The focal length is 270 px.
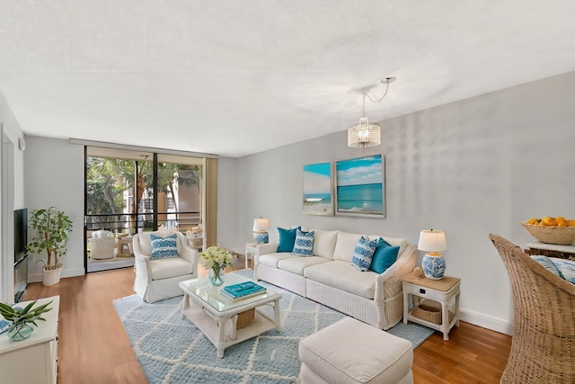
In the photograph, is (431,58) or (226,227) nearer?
(431,58)

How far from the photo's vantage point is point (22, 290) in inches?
152

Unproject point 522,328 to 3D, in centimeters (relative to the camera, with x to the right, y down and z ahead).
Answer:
(140, 81, 158)

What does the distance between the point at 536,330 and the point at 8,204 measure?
5093mm

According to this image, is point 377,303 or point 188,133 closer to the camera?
point 377,303

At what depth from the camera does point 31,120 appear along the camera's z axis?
11.8 feet

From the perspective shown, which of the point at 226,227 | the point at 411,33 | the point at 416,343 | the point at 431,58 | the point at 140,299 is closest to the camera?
the point at 411,33

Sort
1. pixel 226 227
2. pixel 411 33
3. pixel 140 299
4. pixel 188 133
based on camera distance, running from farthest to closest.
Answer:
pixel 226 227
pixel 188 133
pixel 140 299
pixel 411 33

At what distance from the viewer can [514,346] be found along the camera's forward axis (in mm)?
1672

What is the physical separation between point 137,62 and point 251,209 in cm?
456

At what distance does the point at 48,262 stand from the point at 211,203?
305 centimetres

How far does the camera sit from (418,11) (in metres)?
1.55

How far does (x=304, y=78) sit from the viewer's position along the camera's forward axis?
95.4 inches

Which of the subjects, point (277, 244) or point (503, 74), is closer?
point (503, 74)

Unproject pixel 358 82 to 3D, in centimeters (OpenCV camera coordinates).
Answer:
(68, -104, 251)

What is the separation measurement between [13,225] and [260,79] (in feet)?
11.8

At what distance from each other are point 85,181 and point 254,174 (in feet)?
10.8

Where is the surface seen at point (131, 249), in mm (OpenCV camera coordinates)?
(-3449, 1272, 5871)

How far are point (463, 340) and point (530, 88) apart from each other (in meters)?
2.54

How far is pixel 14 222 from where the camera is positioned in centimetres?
337

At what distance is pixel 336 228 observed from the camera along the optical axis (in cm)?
445

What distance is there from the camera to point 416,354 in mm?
2369

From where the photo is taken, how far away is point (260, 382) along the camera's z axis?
2018 millimetres
